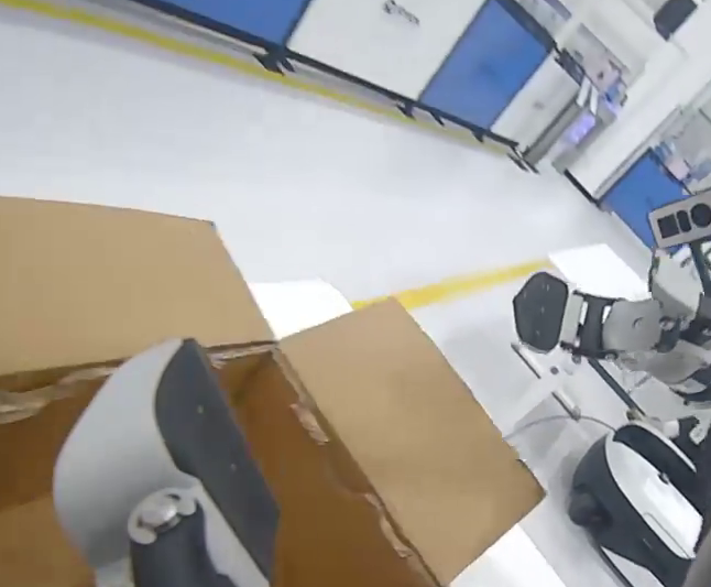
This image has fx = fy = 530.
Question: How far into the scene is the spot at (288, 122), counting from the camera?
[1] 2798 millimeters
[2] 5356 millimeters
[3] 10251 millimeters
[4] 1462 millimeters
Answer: [1] 2798 millimeters

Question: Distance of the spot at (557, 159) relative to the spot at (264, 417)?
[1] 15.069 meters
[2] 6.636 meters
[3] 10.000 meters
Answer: [2] 6.636 meters

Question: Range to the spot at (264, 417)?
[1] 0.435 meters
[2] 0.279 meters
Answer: [1] 0.435 meters

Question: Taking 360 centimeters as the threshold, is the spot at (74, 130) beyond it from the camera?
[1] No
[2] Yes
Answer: [1] No

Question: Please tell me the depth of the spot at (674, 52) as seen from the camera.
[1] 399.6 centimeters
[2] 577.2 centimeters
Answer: [2] 577.2 centimeters

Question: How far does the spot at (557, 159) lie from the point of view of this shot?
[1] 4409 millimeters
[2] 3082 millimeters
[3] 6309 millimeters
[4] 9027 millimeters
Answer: [3] 6309 millimeters

